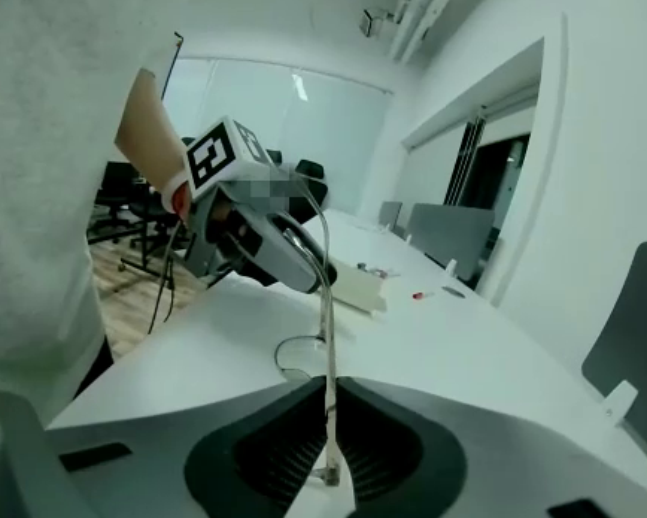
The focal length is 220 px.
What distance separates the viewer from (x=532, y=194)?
512 millimetres

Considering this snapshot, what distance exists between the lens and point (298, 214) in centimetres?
255.2

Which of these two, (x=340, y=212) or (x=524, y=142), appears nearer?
(x=524, y=142)

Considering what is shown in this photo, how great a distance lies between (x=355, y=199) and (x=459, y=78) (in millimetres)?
1719

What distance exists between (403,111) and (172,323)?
10.148 feet

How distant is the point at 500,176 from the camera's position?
3.271ft

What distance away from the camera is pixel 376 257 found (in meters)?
0.701

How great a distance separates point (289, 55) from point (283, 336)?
334.8 centimetres

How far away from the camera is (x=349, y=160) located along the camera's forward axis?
261.1 cm

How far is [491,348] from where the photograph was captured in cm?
29.9

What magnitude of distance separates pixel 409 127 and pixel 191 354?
10.041 feet

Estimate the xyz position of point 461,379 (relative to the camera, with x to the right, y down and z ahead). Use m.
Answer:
(0.157, 0.138, 0.214)

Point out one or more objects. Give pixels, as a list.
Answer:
- glasses (327, 329)

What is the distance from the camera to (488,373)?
0.758ft

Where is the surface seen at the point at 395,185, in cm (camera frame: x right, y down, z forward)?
(89.0, -90.8, 265.0)

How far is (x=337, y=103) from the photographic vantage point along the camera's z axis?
2.428 meters

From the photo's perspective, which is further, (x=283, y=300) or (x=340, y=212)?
(x=340, y=212)

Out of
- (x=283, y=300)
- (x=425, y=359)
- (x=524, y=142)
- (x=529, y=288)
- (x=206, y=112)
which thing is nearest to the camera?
(x=425, y=359)
